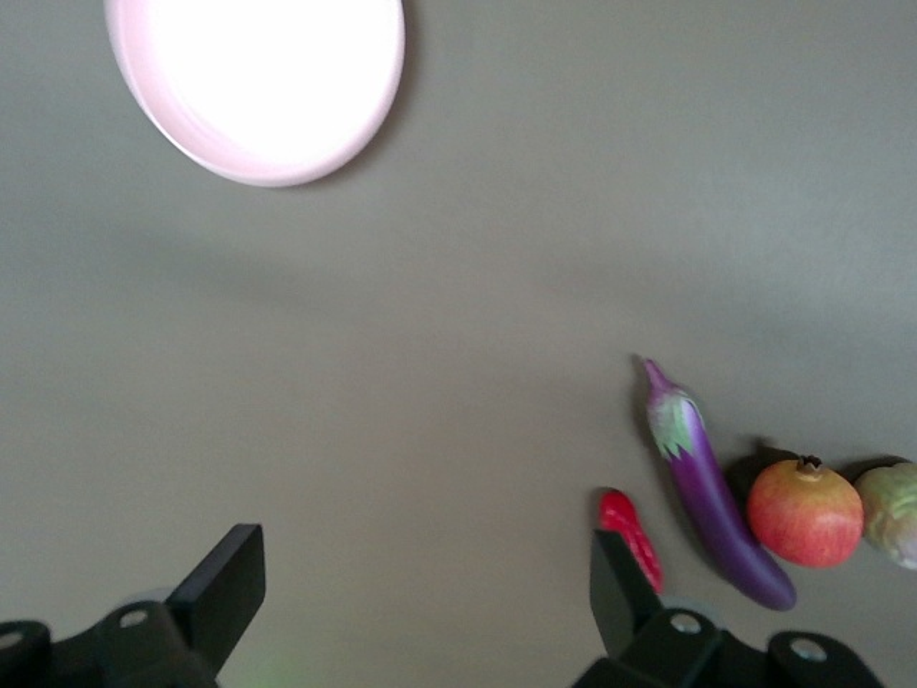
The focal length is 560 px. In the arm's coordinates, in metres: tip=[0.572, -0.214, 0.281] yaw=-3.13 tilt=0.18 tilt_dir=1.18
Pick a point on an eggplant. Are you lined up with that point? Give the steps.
Eggplant: at (709, 480)
Going straight down, the gripper lands at: (474, 338)
Gap right in the image ≈ 0.182 m
Gap up in the image ≈ -0.106 m
Image right, in the arm's axes = (cos(yaw), sin(yaw)) = (cos(-3.13), sin(-3.13)) = (-1.000, -0.012)
Image up, in the arm's axes = (-sin(yaw), cos(yaw)) = (0.012, -1.000)
Move = gap right × image right + gap up × image up = 0.182 × (-1.000, -0.012) + (-0.106) × (0.012, -1.000) = (-0.183, 0.104) m
Goal = tip + move = (0.572, -0.214) + (-0.183, 0.104) = (0.389, -0.110) m
Distance to move = √((-0.183)² + 0.104²) = 0.210 m
Lined up (within 0.02 m)? 0.210 ≥ 0.02, so no
